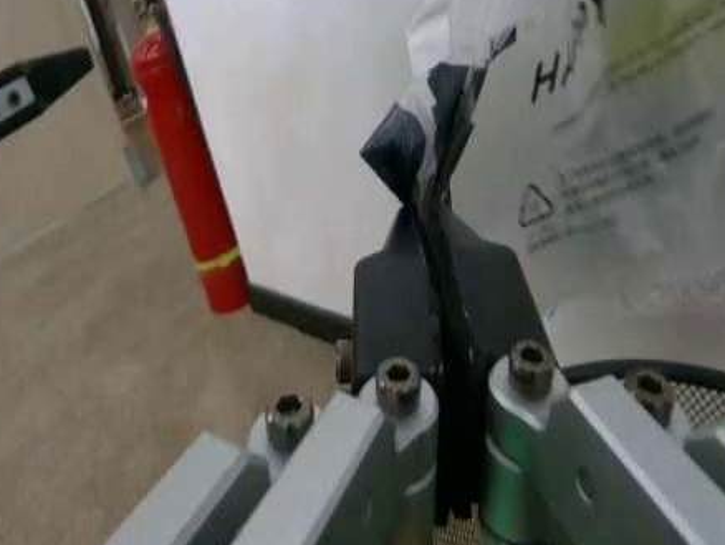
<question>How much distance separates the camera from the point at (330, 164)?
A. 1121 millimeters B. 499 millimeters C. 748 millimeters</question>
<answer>C</answer>
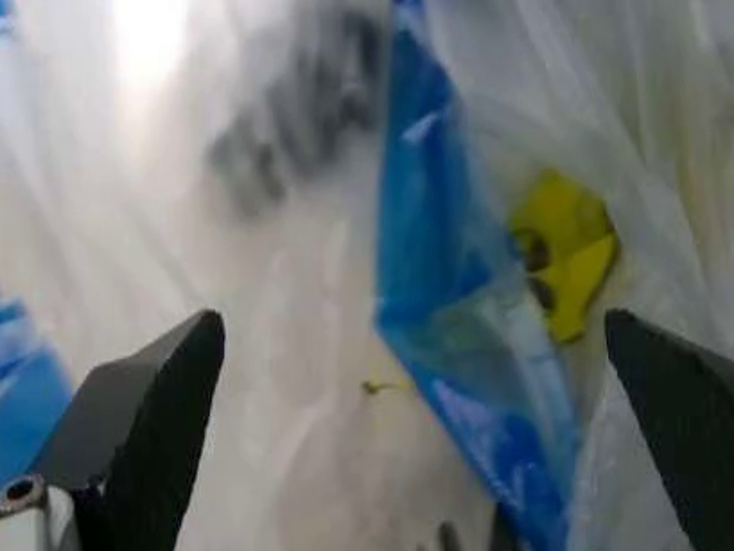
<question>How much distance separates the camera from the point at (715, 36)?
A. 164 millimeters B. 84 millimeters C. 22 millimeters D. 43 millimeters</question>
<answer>A</answer>
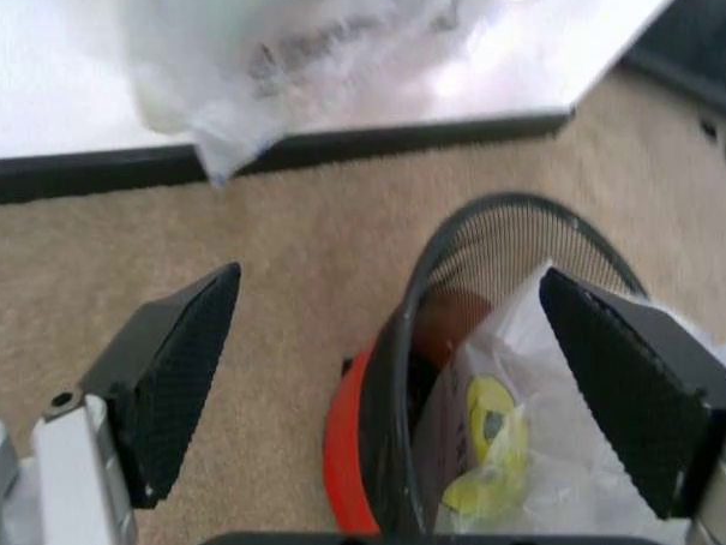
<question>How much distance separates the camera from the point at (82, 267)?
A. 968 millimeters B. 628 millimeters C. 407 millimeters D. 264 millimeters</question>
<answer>C</answer>
